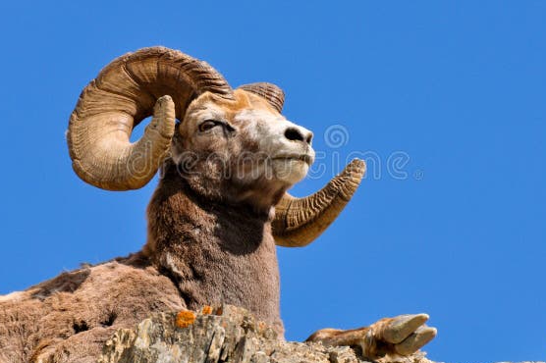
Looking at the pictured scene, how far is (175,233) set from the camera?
22.6 meters

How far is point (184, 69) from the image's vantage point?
24.3 meters

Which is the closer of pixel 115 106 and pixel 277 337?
pixel 277 337

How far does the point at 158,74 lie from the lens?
24.5 m

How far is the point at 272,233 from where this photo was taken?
84.2 feet

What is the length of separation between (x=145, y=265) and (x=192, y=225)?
0.53 metres

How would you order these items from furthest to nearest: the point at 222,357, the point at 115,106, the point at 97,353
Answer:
1. the point at 115,106
2. the point at 97,353
3. the point at 222,357

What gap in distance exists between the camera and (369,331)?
2313cm

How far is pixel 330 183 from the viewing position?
84.2 feet

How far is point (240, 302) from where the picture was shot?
22169mm

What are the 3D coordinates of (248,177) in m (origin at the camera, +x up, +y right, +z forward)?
(0.04, -0.21, 23.00)

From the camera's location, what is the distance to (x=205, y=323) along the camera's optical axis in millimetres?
14963

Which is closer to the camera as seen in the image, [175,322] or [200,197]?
[175,322]

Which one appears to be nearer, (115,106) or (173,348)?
(173,348)

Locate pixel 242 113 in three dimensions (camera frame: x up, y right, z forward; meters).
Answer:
(0.61, -0.28, 23.68)

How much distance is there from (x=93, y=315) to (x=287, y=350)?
246 inches

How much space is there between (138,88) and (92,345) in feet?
14.9

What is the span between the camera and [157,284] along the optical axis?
21.9 m

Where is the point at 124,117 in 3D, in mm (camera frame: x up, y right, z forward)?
(594, -1375, 24605)

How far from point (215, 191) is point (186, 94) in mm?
1668

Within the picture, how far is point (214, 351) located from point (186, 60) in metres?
9.91

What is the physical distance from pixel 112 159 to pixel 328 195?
9.03 feet

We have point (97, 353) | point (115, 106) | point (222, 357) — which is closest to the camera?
point (222, 357)
